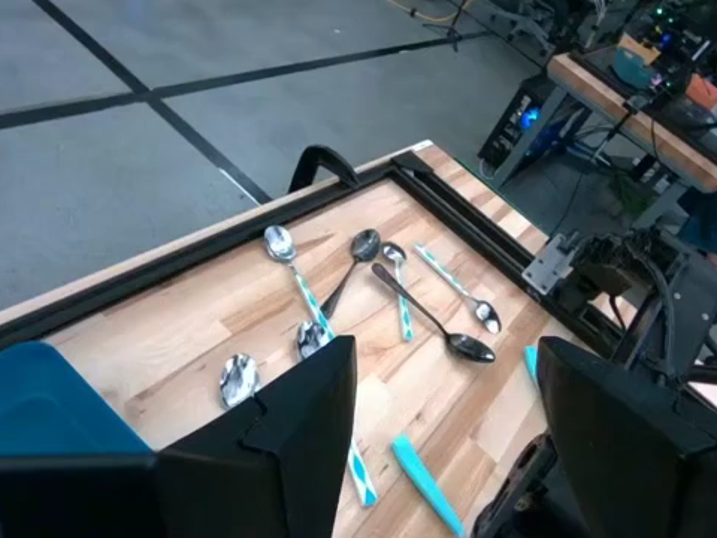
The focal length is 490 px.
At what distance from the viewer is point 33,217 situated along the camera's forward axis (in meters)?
1.556

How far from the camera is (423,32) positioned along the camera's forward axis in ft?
12.893

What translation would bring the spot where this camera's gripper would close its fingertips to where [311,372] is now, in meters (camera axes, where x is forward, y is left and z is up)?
(-0.023, 0.028, 0.002)

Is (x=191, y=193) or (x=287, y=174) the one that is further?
(x=287, y=174)

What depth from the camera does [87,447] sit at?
1.367ft

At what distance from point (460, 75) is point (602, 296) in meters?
3.197

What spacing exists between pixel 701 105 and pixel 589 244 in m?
1.747

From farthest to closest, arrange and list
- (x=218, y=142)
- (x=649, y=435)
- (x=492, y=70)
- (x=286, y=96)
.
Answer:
(x=492, y=70), (x=286, y=96), (x=218, y=142), (x=649, y=435)

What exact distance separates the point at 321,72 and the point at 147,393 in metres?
2.698

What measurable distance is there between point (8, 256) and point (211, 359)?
4.141 feet

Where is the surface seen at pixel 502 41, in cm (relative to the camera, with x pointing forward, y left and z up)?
(461.9, -141.2, 222.9)

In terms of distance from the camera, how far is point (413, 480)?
48.5 cm

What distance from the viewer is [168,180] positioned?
6.096 ft

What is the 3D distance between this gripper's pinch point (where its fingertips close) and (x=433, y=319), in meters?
0.544

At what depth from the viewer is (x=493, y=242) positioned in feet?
2.614

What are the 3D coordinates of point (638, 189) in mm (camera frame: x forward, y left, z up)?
(2690, -1642, 469)

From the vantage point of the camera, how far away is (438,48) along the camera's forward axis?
12.577ft

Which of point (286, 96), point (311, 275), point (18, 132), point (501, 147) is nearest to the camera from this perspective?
point (311, 275)

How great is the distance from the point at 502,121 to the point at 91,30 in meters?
2.086

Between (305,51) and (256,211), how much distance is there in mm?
2614

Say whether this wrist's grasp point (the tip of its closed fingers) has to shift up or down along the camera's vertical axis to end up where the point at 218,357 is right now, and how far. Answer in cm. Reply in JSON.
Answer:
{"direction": "down", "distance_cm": 7.2}

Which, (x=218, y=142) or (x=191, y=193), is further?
(x=218, y=142)

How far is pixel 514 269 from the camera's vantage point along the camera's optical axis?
768 mm

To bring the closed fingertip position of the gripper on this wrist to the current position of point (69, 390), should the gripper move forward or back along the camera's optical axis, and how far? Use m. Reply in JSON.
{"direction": "forward", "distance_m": 0.299}

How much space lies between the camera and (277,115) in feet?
7.850

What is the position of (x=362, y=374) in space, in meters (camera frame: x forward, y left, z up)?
(0.557, -0.005, -0.121)

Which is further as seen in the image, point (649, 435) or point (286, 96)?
point (286, 96)
